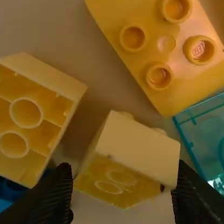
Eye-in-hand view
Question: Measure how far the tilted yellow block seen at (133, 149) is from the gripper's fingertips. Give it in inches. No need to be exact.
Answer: about 1 inch

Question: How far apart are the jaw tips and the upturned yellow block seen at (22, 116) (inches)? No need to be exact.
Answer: about 2 inches

